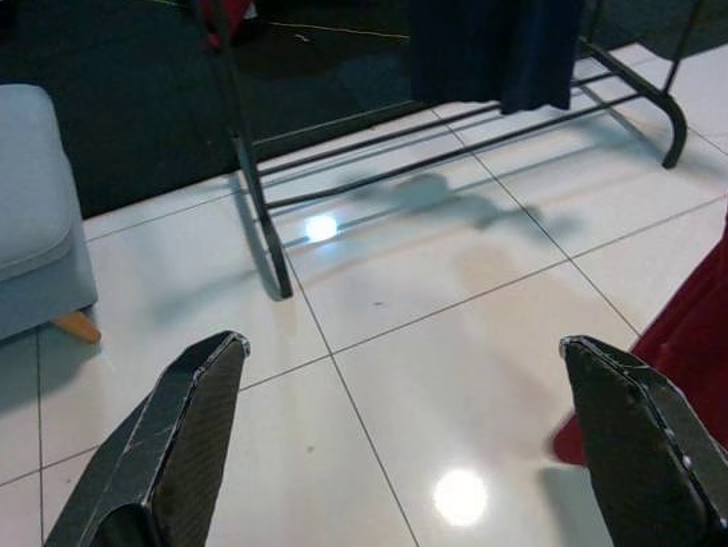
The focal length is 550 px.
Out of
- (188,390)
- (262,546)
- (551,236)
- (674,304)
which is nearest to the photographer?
(188,390)

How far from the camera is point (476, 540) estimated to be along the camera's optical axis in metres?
0.829

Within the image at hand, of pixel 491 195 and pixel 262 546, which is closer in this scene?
pixel 262 546

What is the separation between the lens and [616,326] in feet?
3.456

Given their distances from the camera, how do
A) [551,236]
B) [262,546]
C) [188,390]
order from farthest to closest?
[551,236]
[262,546]
[188,390]

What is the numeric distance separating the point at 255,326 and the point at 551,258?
0.643 meters

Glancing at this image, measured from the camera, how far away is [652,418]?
0.079 metres

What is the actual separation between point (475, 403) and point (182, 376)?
0.934 meters

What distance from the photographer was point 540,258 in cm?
117.3

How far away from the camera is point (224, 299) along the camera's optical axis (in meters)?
1.129

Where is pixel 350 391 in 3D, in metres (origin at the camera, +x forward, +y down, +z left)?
(0.983, 0.213, 0.025)

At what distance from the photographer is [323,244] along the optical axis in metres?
1.212

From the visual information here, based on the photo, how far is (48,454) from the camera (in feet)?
3.098

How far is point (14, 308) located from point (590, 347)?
1004mm

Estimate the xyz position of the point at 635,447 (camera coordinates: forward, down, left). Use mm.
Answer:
(81, 26, -41)

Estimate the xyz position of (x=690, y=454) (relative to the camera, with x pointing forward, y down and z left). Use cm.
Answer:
(7.2, 2.4, -4.4)

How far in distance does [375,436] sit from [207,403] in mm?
883

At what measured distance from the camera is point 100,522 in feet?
0.212

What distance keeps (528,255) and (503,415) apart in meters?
0.387

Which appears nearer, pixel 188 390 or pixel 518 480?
pixel 188 390

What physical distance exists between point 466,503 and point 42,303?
30.54 inches

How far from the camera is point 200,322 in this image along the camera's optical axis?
3.595 ft

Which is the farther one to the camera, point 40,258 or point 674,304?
point 40,258
